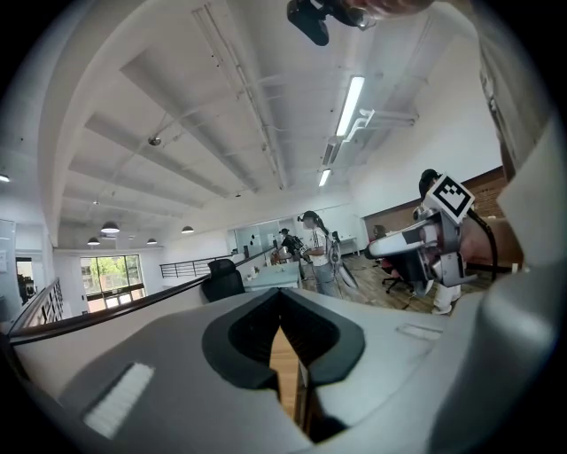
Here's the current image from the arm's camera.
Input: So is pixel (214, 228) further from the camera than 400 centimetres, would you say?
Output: yes
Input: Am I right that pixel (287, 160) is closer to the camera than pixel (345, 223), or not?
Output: yes
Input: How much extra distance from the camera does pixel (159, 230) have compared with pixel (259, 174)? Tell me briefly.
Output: Roughly 92 centimetres.
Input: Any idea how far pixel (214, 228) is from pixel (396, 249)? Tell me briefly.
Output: roughly 635 centimetres
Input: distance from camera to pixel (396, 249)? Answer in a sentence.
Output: Its depth is about 16 centimetres.
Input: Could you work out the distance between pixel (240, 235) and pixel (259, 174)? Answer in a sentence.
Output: It comes to 275 centimetres.
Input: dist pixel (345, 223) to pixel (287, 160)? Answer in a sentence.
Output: The distance is about 348 centimetres.
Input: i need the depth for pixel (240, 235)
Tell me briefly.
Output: 578 centimetres from the camera.
